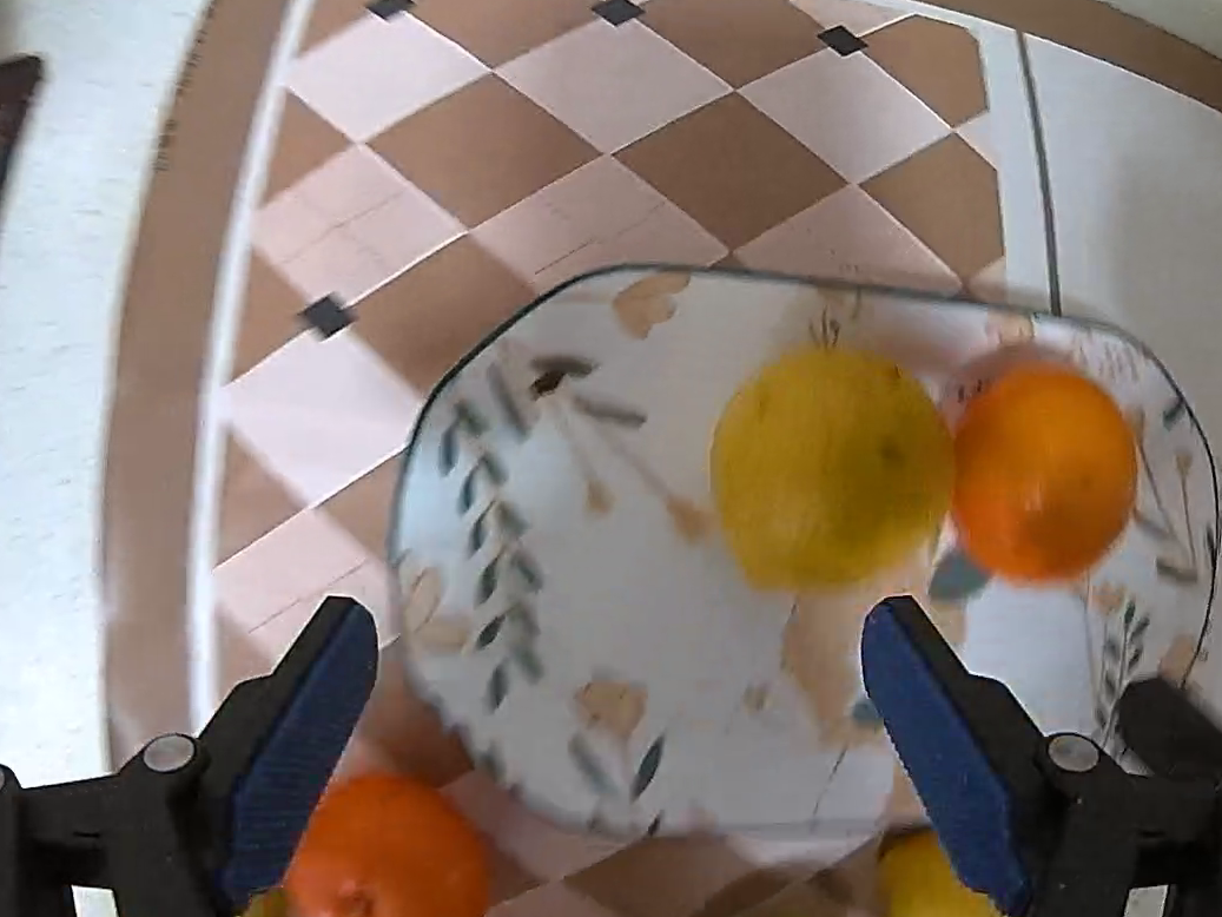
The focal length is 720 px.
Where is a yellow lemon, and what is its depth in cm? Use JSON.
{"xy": [829, 467], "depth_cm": 15.4}
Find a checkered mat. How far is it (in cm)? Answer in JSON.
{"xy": [611, 125], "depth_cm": 22.5}
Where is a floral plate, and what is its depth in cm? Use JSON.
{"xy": [598, 620], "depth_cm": 20.2}
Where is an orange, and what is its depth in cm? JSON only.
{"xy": [1041, 473], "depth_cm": 16.6}
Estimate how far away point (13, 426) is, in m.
0.206
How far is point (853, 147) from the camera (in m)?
0.228
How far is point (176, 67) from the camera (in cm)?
22.1
